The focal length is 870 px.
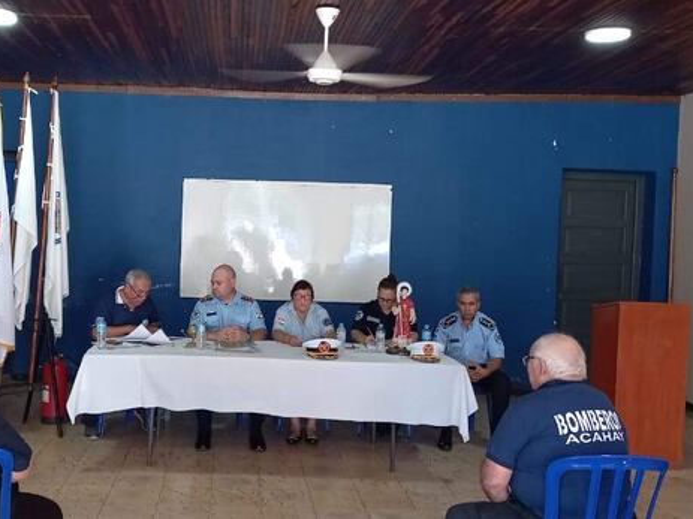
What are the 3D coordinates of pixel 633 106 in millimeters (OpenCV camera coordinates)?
(2199, -1176, 6974)

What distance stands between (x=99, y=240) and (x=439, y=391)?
3.29 metres

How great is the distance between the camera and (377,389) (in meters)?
4.44

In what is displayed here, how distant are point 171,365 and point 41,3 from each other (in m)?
1.93

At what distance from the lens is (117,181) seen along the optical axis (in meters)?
6.61

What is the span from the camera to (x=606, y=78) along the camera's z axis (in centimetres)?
619

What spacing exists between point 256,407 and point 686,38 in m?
3.07

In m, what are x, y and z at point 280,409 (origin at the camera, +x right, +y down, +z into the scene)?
(-0.34, 0.76, 4.43)

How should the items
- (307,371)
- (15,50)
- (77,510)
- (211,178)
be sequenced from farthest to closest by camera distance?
(211,178), (15,50), (307,371), (77,510)

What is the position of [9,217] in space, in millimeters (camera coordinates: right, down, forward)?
(-2143, -267, 5365)

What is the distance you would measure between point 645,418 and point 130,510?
9.05 ft

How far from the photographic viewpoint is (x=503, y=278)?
697cm

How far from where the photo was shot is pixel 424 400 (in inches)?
176

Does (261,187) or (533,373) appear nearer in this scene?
(533,373)

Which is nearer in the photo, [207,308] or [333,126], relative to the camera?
[207,308]

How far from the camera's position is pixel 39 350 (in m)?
6.19

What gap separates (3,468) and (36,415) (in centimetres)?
368

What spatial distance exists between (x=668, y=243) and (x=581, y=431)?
16.5ft

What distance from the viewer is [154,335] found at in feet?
15.7

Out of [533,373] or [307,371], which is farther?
[307,371]

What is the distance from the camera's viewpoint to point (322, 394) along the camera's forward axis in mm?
4429

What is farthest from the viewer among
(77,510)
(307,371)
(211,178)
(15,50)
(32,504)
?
(211,178)

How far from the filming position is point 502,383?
5332 millimetres
